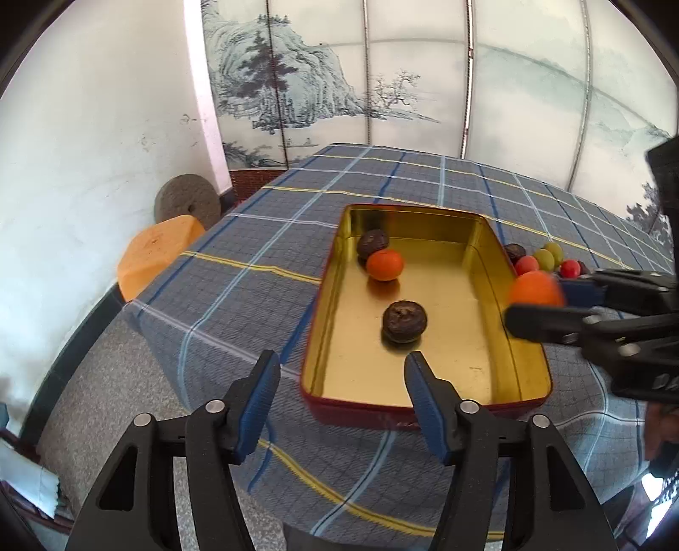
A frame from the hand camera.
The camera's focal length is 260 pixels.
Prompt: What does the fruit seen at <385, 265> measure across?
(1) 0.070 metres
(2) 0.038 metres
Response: 2

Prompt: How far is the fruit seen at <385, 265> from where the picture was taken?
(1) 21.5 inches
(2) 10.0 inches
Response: 2

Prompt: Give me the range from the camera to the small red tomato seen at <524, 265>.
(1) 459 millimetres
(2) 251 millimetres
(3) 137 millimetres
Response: 2

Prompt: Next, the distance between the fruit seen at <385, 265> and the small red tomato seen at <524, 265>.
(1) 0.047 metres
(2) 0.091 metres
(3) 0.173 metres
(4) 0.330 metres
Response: 3

